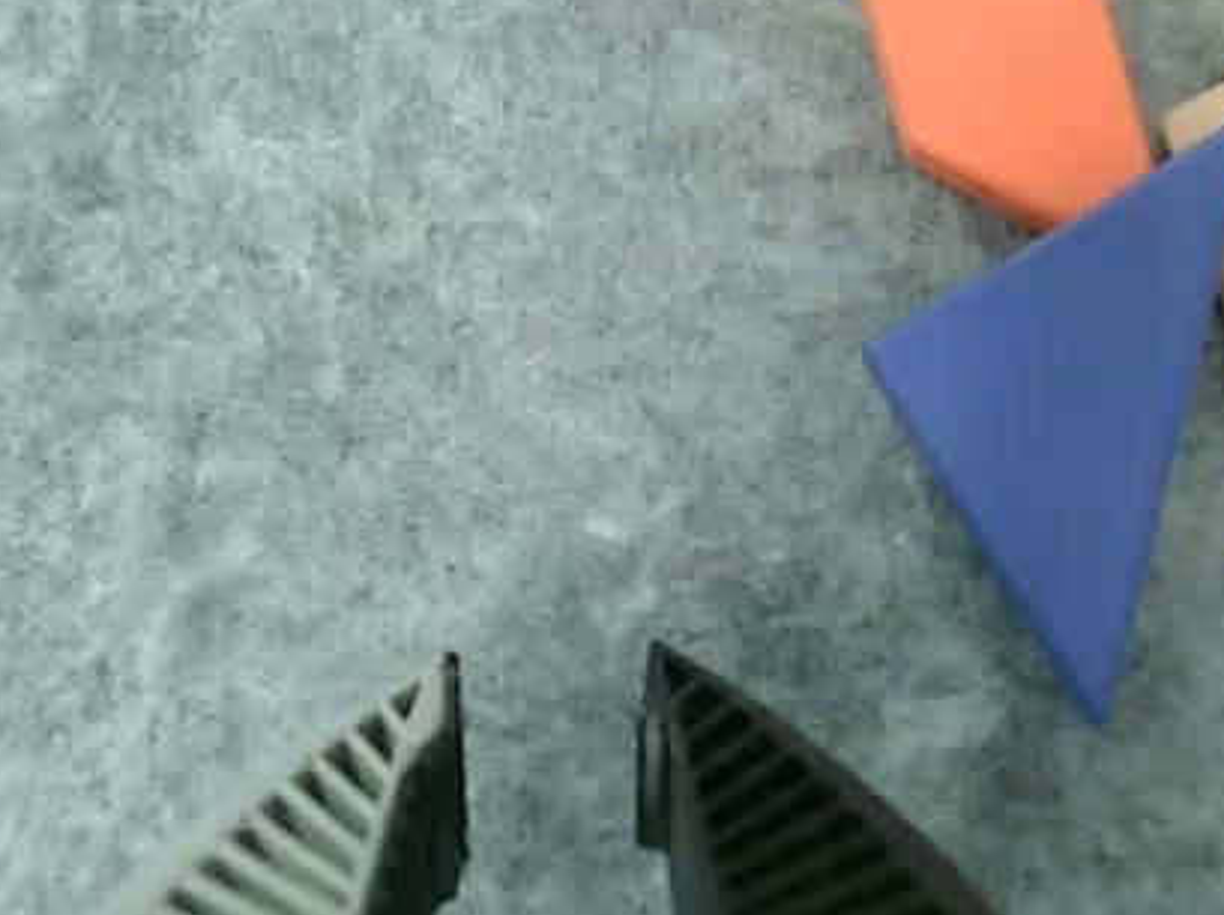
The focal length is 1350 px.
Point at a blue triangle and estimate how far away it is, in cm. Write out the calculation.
Position in the image: (1036, 387)
Opposite edges: (873, 344), (1181, 421)
Span in the image = √((1181 − 873)² + (421 − 344)²) = 317 px
Real span ≈ 3.3 cm
Distance from the camera = focal length × real span ÷ span in the image = 1350 × 3.3 ÷ 317 = 14.1 cm
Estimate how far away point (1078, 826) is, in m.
0.15
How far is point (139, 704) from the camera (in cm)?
15.3
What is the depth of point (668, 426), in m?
0.16
